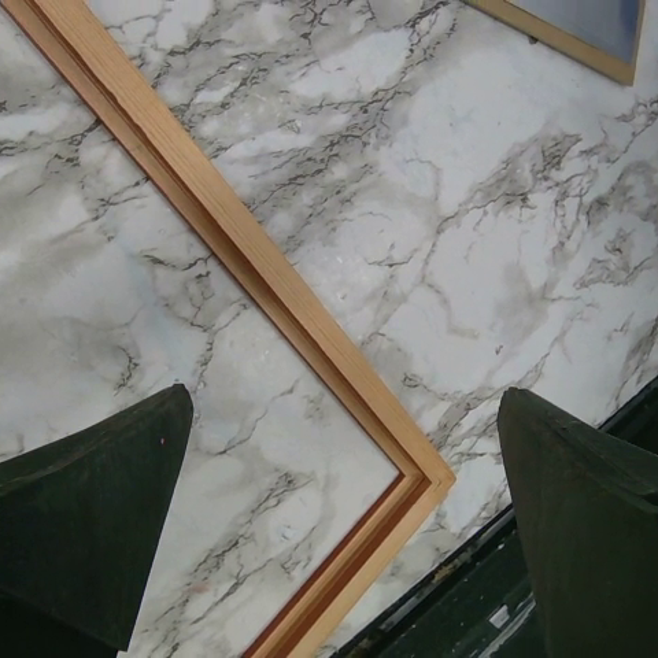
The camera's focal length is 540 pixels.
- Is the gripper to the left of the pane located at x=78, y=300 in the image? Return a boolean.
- false
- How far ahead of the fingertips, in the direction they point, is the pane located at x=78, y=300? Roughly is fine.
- 7 centimetres
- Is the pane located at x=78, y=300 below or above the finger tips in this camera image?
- above
